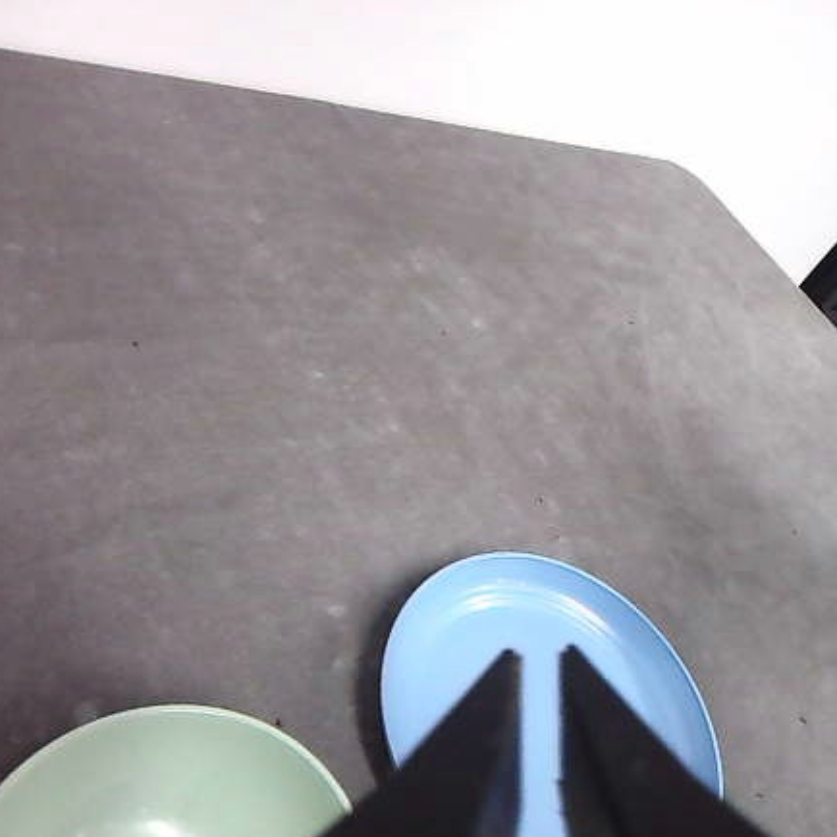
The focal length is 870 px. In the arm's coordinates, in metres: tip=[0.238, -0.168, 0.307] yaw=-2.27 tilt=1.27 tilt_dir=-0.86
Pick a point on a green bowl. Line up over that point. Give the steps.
Green bowl: at (153, 814)
Where the gripper would land: below the image
Offset right in the image ≈ -0.038 m
Offset up in the image ≈ 0.101 m
Image right, in the arm's axes = (cos(yaw), sin(yaw)) = (cos(-2.27), sin(-2.27)) = (-0.644, -0.765)
Image up, in the arm's axes = (-sin(yaw), cos(yaw)) = (0.765, -0.644)
Move = offset right × image right + offset up × image up = -0.038 × (-0.644, -0.765) + 0.101 × (0.765, -0.644) = (0.102, -0.036) m
New position = tip + move = (0.238, -0.168) + (0.102, -0.036) = (0.340, -0.204) m
Distance to move = √(0.102² + (-0.036)²) = 0.108 m
Already lined up (within 0.02 m)? 0.108 ≥ 0.02, so no
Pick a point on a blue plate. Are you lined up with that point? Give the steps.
Blue plate: at (496, 602)
Where the gripper would land: below the image
Offset right in the image ≈ 0.101 m
Offset up in the image ≈ 0.262 m
Image right, in the arm's axes = (cos(yaw), sin(yaw)) = (cos(-2.27), sin(-2.27)) = (-0.644, -0.765)
Image up, in the arm's axes = (-sin(yaw), cos(yaw)) = (0.765, -0.644)
Move = offset right × image right + offset up × image up = 0.101 × (-0.644, -0.765) + 0.262 × (0.765, -0.644) = (0.135, -0.246) m
New position = tip + move = (0.238, -0.168) + (0.135, -0.246) = (0.373, -0.414) m
Distance to move = √(0.135² + (-0.246)²) = 0.281 m
Lined up (within 0.02 m)? 0.281 ≥ 0.02, so no
